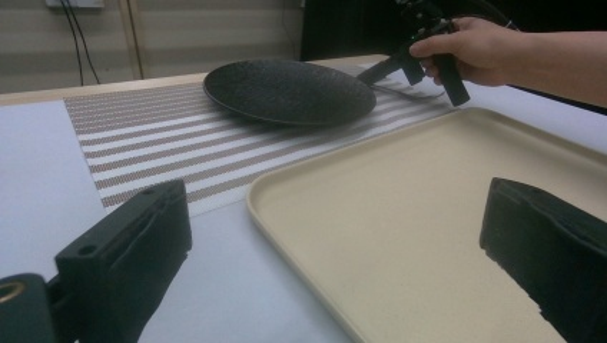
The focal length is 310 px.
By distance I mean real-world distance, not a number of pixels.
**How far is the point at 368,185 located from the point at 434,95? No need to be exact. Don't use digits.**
Twelve inches.

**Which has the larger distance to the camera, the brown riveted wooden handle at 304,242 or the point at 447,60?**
Can't see any brown riveted wooden handle.

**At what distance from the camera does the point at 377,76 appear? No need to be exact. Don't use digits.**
Eighteen inches.

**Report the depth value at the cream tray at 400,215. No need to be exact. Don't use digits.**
Nine inches.

